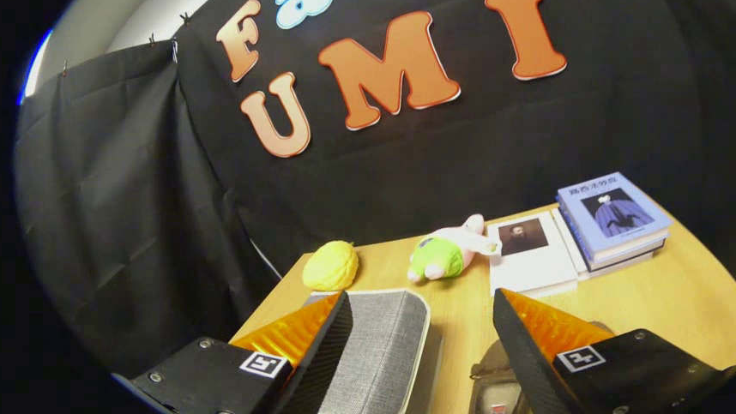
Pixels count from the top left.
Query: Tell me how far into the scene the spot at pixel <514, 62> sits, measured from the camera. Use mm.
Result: 562 millimeters
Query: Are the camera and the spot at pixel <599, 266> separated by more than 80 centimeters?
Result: no
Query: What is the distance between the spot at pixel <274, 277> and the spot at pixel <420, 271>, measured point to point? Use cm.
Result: 93.2 centimeters
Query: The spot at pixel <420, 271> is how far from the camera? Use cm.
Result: 57.9 centimeters
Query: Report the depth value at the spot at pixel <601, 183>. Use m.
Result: 0.448 meters
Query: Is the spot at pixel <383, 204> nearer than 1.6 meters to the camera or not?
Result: yes
